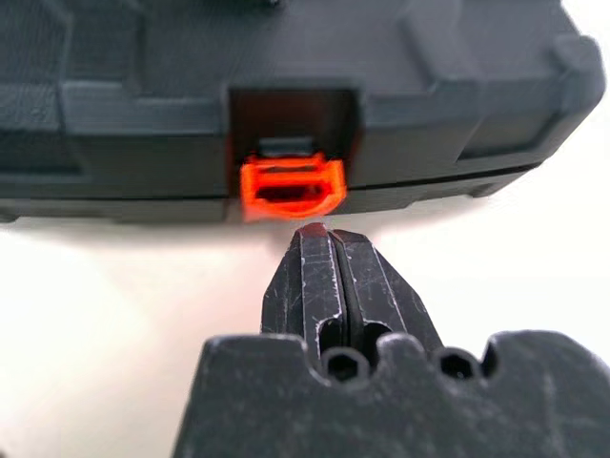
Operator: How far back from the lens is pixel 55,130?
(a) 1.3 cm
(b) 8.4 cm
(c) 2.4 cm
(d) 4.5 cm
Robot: b
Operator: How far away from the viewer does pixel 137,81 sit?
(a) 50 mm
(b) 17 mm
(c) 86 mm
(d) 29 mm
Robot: c
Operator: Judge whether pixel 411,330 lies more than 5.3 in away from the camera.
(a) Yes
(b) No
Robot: b
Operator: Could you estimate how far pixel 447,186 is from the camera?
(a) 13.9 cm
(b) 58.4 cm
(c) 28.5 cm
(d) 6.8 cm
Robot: a
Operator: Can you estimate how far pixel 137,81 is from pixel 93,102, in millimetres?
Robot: 11 mm.
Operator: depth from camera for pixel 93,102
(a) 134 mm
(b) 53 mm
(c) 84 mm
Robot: c
